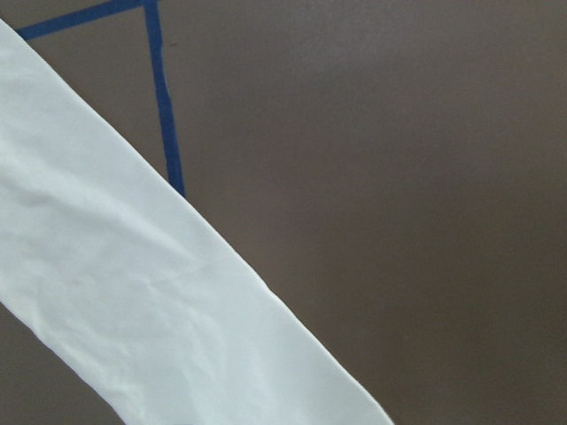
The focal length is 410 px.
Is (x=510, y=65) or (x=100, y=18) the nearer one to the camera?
(x=510, y=65)

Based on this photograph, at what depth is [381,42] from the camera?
0.246m

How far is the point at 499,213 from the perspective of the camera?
230 mm

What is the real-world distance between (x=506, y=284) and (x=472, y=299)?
2.0 centimetres

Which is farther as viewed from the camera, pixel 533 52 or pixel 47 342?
pixel 47 342

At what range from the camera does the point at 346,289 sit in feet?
0.781

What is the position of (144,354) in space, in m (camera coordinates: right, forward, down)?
(-0.087, 0.254, 0.089)

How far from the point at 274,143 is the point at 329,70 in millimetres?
56

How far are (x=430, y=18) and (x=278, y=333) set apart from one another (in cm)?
20.7

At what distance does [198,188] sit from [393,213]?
12.2cm

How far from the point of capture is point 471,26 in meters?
0.238

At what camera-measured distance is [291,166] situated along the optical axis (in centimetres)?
25.2

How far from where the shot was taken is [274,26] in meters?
0.258

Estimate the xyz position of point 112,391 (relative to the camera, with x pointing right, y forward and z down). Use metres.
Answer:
(-0.108, 0.256, 0.113)

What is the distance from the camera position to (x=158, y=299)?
0.833 feet

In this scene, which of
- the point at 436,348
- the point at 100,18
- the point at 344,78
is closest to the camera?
the point at 436,348

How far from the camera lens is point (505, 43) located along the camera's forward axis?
23.4 cm

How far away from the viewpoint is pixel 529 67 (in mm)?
231

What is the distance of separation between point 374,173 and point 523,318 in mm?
114

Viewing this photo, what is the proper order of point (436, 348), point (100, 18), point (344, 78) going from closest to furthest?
point (436, 348)
point (344, 78)
point (100, 18)

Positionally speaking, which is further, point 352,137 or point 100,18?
point 100,18

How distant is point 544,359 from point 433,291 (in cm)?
6.7

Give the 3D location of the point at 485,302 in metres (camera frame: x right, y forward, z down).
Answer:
(0.111, 0.226, 0.050)
